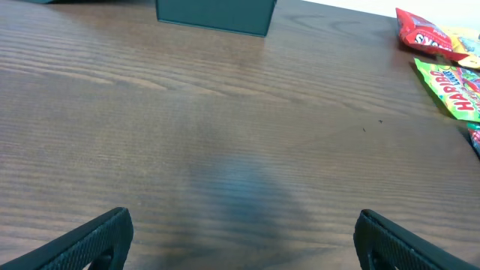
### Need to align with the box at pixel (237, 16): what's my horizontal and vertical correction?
0.7 centimetres left / 7.2 centimetres up

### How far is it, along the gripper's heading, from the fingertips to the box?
36.3 centimetres

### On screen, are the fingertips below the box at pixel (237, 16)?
yes

